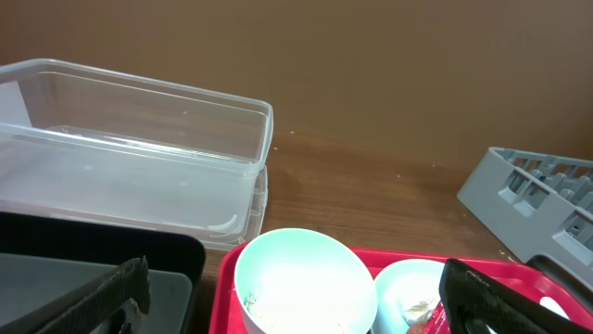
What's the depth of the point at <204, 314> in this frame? 0.252 metres or so.
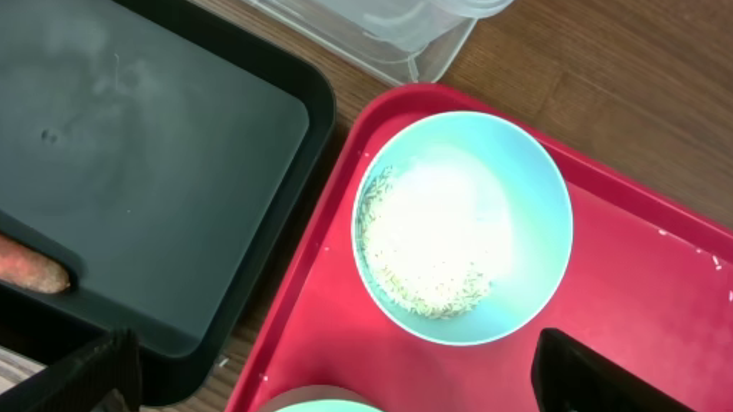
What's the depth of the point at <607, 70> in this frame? 0.309 metres or so.
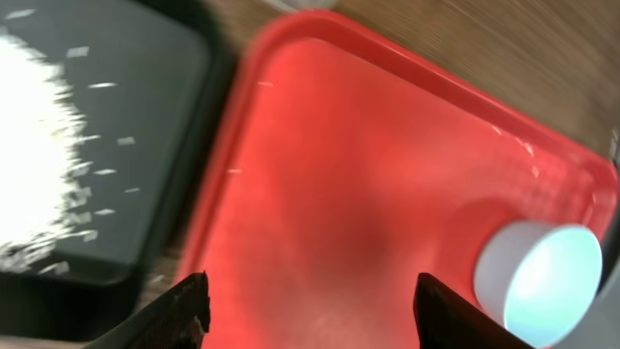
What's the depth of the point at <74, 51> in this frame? 0.171 metres or so.
